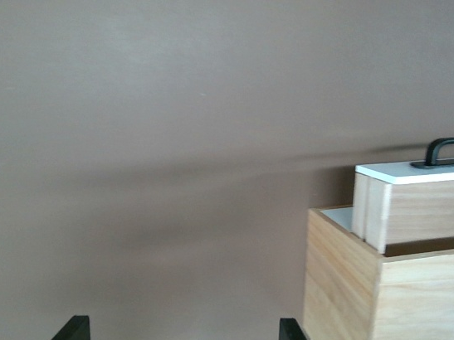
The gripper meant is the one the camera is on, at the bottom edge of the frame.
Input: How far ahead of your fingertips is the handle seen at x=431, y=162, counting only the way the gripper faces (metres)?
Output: 0.250 metres
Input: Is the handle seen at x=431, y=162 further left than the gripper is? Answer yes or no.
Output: no
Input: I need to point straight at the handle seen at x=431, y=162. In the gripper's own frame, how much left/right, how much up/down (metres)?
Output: right: 0.296 metres / up: 0.092 metres
